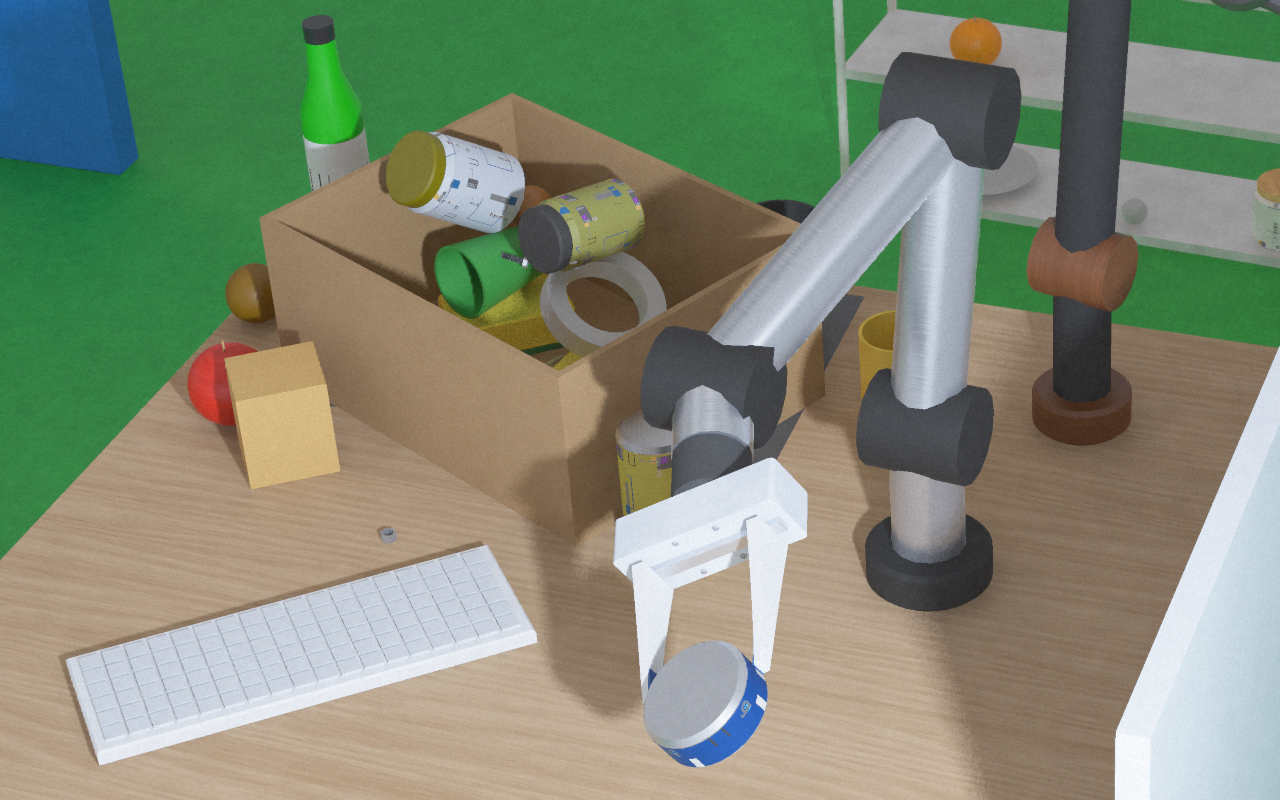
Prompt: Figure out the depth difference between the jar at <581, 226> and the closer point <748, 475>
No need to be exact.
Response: about 0.5 m

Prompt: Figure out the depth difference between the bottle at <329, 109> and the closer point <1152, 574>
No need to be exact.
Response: about 0.5 m

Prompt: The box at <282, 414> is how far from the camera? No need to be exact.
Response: about 2.6 m

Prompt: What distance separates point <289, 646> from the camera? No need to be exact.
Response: about 2.4 m

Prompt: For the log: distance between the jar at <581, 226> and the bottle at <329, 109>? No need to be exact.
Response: about 0.4 m

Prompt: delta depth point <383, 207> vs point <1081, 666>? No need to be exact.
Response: about 0.4 m

